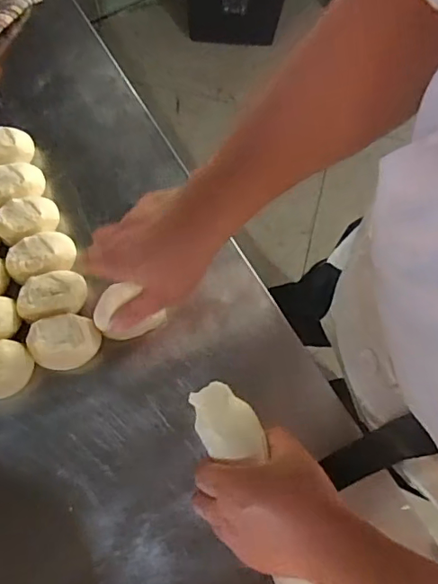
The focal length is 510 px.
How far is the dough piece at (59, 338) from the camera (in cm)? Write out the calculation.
Opposite edges: (25, 340), (102, 340)
Real span ≈ 7.8 cm
Span in pixels = 102 - 25 = 77 px
Distance = focal length × real span / span in pixels = 510 × 7.8 / 77 = 51.7 cm
